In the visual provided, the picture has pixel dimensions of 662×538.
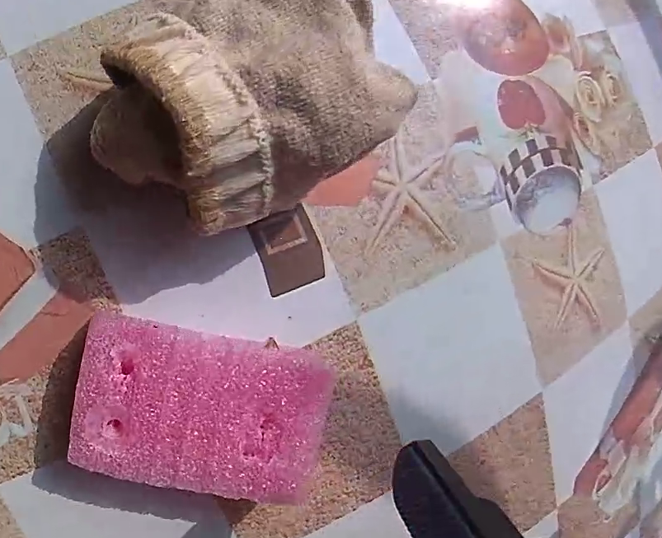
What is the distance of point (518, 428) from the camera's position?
190 millimetres

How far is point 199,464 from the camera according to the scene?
0.407 ft

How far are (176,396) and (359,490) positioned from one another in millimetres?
81

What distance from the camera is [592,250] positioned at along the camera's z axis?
0.668 ft

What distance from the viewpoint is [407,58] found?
172mm

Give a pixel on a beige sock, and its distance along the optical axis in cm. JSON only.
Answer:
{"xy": [241, 113], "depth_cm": 10.9}

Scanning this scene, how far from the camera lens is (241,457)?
12.8 cm

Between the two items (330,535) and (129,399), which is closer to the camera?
(129,399)

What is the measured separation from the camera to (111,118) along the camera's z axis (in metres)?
0.112

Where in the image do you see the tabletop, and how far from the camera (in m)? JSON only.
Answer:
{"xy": [489, 335], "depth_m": 0.183}

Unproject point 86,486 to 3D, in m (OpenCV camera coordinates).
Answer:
(-0.074, 0.069, 0.135)

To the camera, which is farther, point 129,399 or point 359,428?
point 359,428

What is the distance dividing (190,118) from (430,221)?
0.097 metres

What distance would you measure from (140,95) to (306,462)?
0.106 metres

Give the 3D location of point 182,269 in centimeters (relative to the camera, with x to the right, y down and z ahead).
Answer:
(-4.4, 0.0, 14.6)

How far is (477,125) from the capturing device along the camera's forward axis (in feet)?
0.596

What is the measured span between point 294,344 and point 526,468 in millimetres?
120

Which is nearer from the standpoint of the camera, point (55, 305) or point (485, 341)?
point (55, 305)

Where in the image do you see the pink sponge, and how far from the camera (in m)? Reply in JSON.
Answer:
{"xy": [200, 405], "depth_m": 0.125}

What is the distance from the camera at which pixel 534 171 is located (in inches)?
7.53
